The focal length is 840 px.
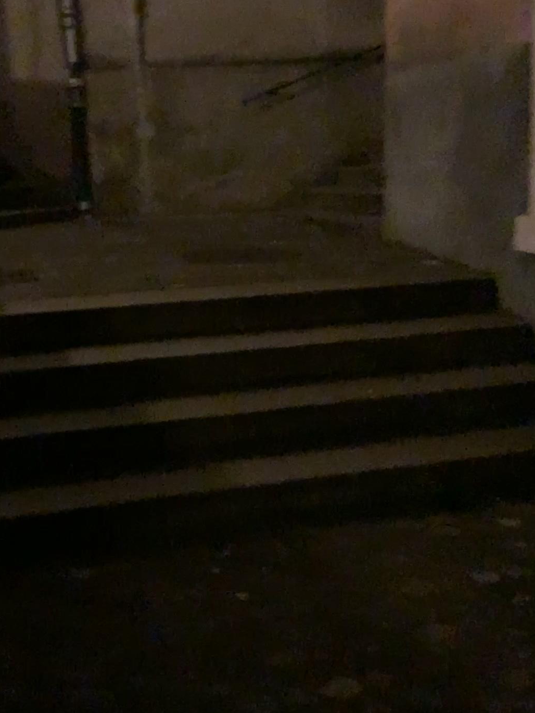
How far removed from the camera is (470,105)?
3886 millimetres

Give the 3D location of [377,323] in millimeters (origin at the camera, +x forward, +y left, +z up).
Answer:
(3589, -470, 141)

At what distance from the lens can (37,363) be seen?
10.6 ft

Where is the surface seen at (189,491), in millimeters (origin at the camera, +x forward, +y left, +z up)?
(2812, 258, -448)

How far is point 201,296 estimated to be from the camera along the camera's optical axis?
366 centimetres

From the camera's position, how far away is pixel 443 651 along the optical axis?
209 cm

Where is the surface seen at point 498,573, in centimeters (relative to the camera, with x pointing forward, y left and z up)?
(245, -66, -62)

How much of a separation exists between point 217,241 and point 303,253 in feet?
1.95

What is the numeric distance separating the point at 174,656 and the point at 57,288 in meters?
2.24

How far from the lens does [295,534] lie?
2.71 meters

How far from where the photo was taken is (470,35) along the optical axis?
3.86 meters

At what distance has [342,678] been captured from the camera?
2.00 meters

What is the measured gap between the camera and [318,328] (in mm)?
3563

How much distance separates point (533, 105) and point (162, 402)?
1.93 m

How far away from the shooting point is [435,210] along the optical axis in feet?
14.2
